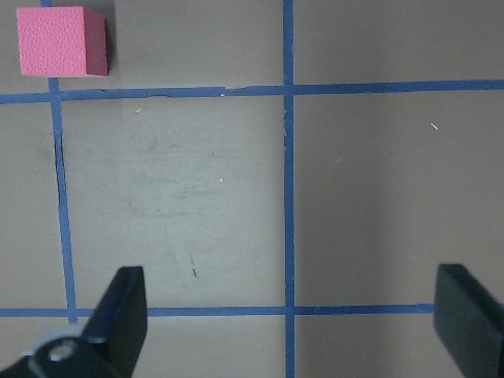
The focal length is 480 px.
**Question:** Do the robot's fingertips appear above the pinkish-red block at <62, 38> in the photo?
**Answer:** No.

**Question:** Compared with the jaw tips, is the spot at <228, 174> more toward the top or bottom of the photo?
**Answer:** The spot at <228, 174> is closer to the top edge than the jaw tips.

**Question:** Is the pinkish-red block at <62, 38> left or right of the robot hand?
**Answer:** Left for the pinkish-red block at <62, 38>.

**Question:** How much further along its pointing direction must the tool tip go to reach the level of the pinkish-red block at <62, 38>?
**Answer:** 29.0 cm in the pointing direction.

